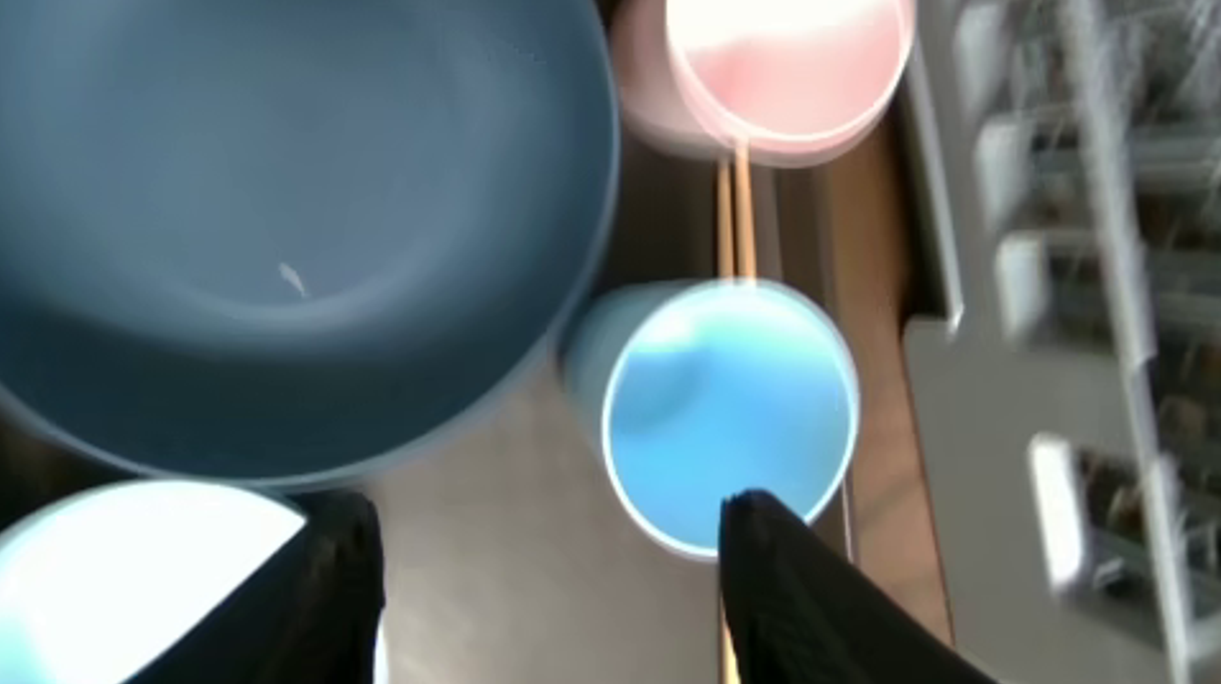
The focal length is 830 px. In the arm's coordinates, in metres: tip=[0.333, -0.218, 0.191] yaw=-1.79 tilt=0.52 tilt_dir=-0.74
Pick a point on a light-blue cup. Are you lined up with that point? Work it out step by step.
Light-blue cup: at (708, 366)
Spot straight below the gripper: (393, 331)
Gap right in the picture ≈ 0.114 m
Gap up in the picture ≈ -0.015 m
Picture right, in the arm's axes = (cos(yaw), sin(yaw)) = (cos(-1.79), sin(-1.79)) = (-0.217, -0.976)
Picture up, in the arm's axes = (-sin(yaw), cos(yaw)) = (0.976, -0.217)
Move = gap right · picture right + gap up · picture up = 0.114 · (-0.217, -0.976) + (-0.015) · (0.976, -0.217) = (-0.039, -0.108) m
Target = tip + move = (0.333, -0.218) + (-0.039, -0.108) = (0.294, -0.326) m
Distance to move = √((-0.039)² + (-0.108)²) = 0.115 m
Lined up (within 0.02 m)? 0.115 ≥ 0.02, so no
